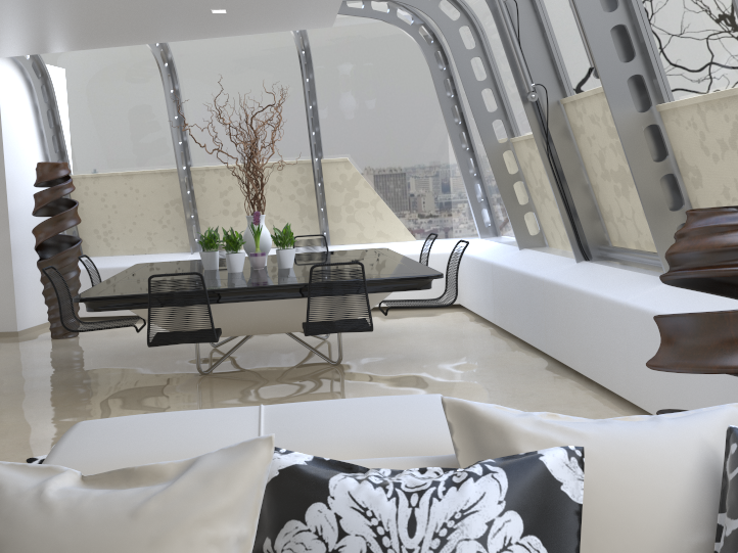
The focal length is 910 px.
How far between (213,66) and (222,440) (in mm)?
8527

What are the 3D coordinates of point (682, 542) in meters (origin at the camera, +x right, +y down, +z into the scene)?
(0.51, 0.44, 1.53)

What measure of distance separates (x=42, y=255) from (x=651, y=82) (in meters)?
6.59

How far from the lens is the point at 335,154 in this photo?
10.2 m

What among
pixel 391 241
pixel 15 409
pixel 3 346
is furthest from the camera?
pixel 391 241

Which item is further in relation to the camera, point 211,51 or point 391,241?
point 391,241

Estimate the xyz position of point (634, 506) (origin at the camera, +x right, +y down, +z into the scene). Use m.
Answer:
(0.44, 0.38, 1.55)

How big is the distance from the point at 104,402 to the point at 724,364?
14.8ft

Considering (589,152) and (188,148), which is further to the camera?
(188,148)

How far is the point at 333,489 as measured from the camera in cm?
150

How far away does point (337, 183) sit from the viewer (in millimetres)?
10229

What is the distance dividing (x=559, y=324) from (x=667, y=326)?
3.49 meters

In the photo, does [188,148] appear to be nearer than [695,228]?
No

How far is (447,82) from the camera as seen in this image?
9711 millimetres

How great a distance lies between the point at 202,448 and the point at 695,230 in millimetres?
1797

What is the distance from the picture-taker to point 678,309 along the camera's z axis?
472cm

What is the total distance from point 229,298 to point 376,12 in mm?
4066

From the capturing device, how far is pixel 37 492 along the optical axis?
1.49m

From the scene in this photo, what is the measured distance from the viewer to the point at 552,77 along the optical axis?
21.5 feet

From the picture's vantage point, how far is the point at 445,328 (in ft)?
28.3

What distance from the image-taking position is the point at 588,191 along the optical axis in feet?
21.9

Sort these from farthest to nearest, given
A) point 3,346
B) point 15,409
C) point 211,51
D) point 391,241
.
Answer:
point 391,241, point 211,51, point 3,346, point 15,409

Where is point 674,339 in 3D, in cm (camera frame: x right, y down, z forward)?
(99, 20, 299)
